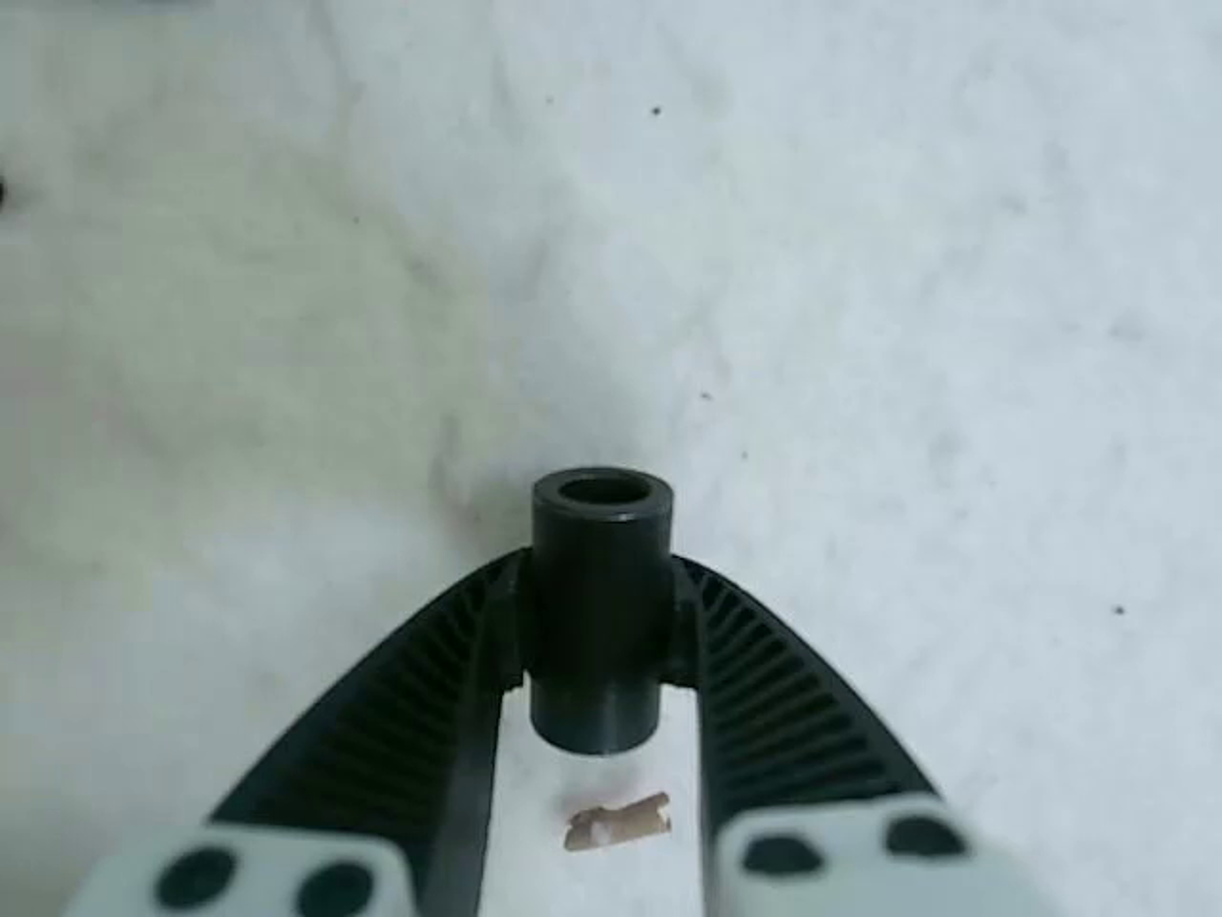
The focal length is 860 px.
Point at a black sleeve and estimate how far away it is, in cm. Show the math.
Position in the image: (602, 595)
Opposite edges: (598, 467), (598, 753)
Apparent size = 753 - 467 = 286 px
True size ≈ 4.1 cm
Distance = focal length × true size / apparent size = 860 × 4.1 / 286 = 12.3 cm
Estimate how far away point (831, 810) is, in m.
0.078
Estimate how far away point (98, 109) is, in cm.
12.0
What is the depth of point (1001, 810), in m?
0.156
